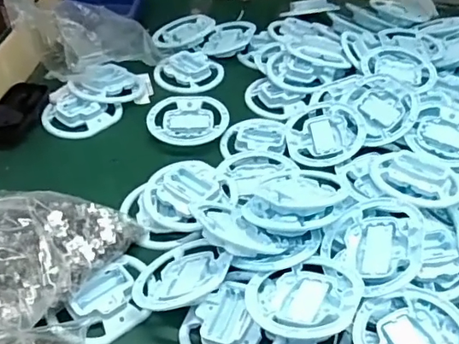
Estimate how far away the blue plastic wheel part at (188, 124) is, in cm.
69.7
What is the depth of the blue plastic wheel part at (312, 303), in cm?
46.0
